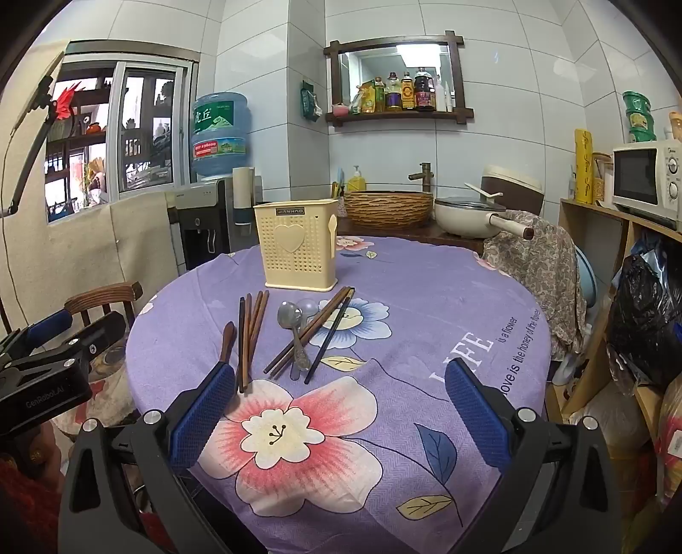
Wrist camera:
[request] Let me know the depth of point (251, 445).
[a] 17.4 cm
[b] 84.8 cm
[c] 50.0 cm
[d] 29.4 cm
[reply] a
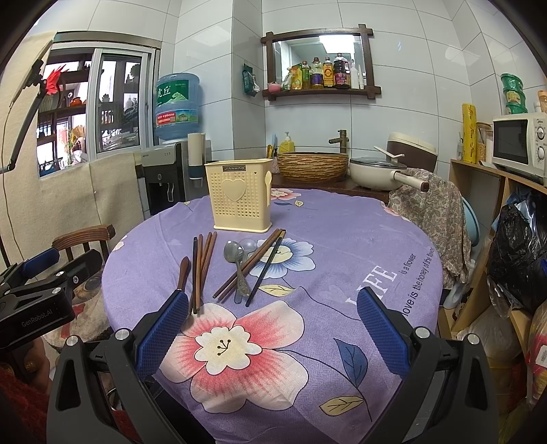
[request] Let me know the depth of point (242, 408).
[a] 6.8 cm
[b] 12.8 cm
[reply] b
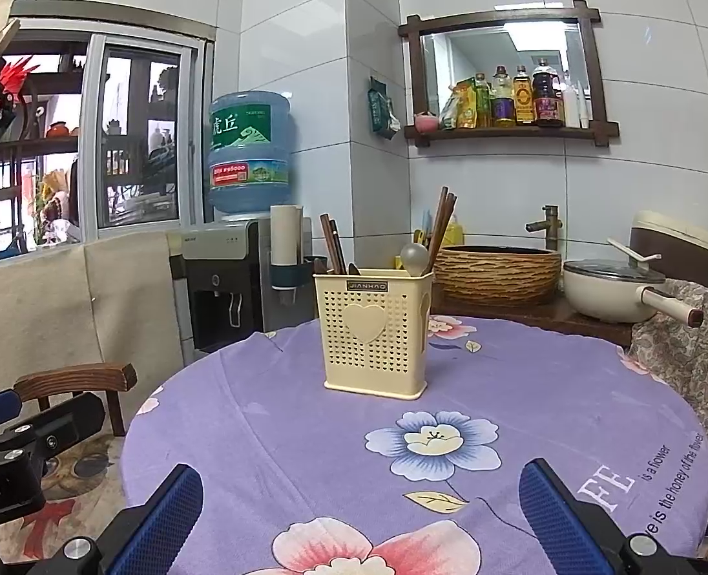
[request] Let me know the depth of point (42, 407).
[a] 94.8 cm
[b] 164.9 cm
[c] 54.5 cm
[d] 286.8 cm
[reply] c
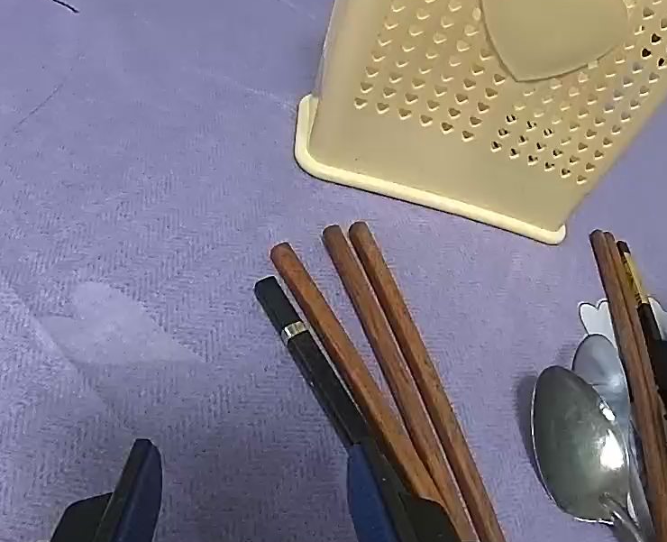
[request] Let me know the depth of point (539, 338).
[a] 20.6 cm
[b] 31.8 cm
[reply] a
